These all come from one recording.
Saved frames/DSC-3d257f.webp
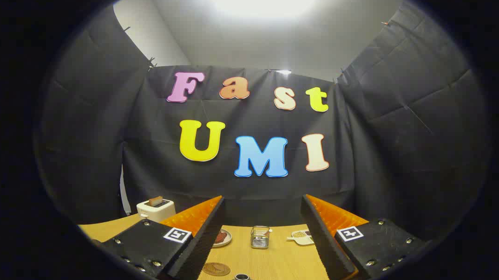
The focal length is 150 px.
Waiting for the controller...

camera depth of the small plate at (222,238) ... 51.2 centimeters
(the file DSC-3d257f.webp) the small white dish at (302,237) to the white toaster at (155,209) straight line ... 64.8 centimeters
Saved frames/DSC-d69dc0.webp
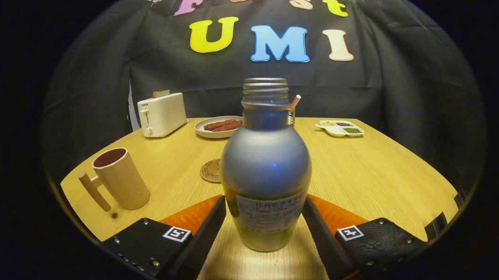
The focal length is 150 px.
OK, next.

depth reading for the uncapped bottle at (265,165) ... 8.4 centimeters
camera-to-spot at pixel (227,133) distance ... 46.9 centimeters
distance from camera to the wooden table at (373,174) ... 22.3 centimeters
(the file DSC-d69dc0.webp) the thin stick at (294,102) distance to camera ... 37.1 centimeters
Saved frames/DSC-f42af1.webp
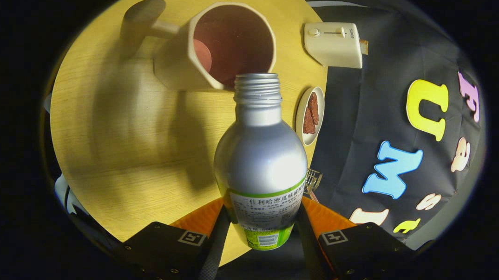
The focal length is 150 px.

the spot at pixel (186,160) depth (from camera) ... 22.3 centimeters
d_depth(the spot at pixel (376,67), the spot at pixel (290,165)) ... 36.3 centimeters
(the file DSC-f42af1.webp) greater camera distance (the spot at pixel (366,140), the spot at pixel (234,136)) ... The spot at pixel (366,140)
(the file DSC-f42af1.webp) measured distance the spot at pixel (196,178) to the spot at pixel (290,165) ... 20.4 centimeters
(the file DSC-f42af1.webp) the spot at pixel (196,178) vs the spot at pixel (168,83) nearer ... The spot at pixel (168,83)
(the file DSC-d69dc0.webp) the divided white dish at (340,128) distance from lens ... 44.5 centimeters
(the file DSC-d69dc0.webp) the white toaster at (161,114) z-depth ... 51.7 centimeters
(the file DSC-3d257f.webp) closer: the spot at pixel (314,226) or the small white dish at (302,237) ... The spot at pixel (314,226)
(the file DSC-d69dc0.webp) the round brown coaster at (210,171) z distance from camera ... 29.8 centimeters
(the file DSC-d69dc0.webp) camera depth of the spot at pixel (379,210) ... 14.3 centimeters
